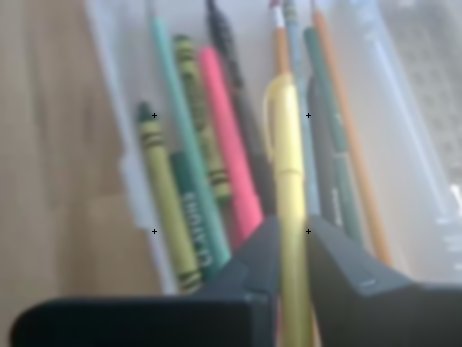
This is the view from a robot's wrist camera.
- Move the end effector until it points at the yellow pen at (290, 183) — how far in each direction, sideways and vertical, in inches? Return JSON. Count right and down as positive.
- {"right_in": 0.0, "down_in": -0.6}
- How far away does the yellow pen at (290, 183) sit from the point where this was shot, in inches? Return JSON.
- {"value_in": 4.1}
